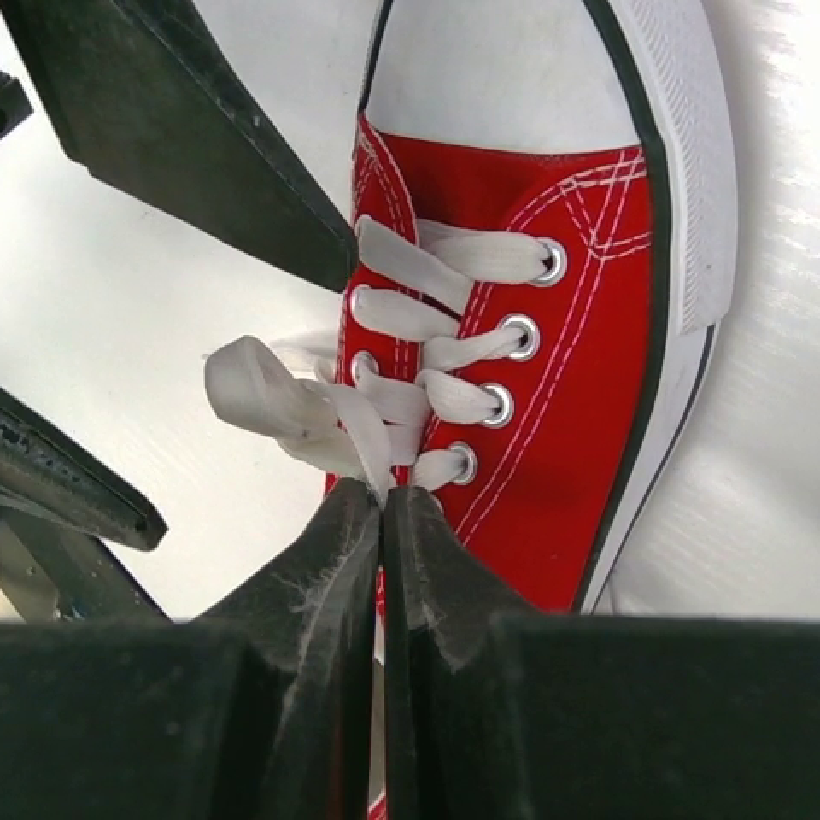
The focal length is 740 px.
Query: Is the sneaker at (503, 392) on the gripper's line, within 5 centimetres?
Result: Yes
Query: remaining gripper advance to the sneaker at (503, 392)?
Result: Looks like 2.3 centimetres.
